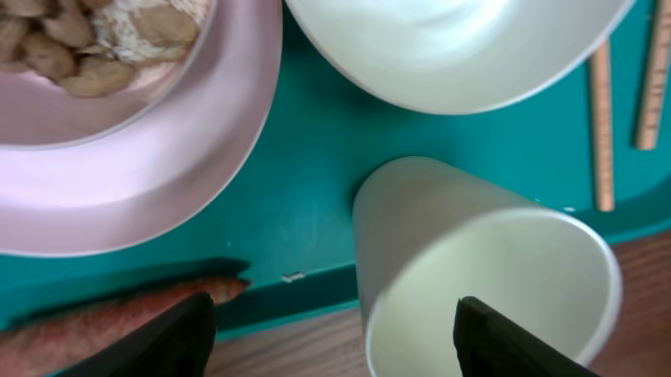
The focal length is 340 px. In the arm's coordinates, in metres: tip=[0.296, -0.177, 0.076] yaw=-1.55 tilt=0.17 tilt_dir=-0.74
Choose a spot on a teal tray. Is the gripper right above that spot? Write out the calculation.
Teal tray: pixel (305, 224)
Where the gripper would land: (317, 206)
Gap right in the image ≈ -0.006 m
Gap up in the image ≈ -0.011 m
Image right, in the arm's axes = (cos(yaw), sin(yaw)) = (cos(-1.55), sin(-1.55)) = (0.021, -1.000)
Image up, in the arm's axes = (-sin(yaw), cos(yaw)) = (1.000, 0.021)
Move = gap right × image right + gap up × image up = -0.006 × (0.021, -1.000) + (-0.011) × (1.000, 0.021) = (-0.011, 0.006) m
Target = tip + move = (0.296, -0.177) + (-0.011, 0.006) = (0.285, -0.171) m
Length of the move = √((-0.011)² + 0.006²) = 0.013 m
Lined up (within 0.02 m)? 0.013 < 0.02, so yes
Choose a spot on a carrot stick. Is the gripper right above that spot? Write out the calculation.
Carrot stick: pixel (106, 324)
Where the gripper would land: (317, 206)
Gap right in the image ≈ -0.100 m
Gap up in the image ≈ -0.049 m
Image right, in the arm's axes = (cos(yaw), sin(yaw)) = (cos(-1.55), sin(-1.55)) = (0.021, -1.000)
Image up, in the arm's axes = (-sin(yaw), cos(yaw)) = (1.000, 0.021)
Move = gap right × image right + gap up × image up = -0.100 × (0.021, -1.000) + (-0.049) × (1.000, 0.021) = (-0.051, 0.099) m
Target = tip + move = (0.296, -0.177) + (-0.051, 0.099) = (0.245, -0.078) m
Length of the move = √((-0.051)² + 0.099²) = 0.111 m
Lined up (within 0.02 m)? 0.111 ≥ 0.02, so no
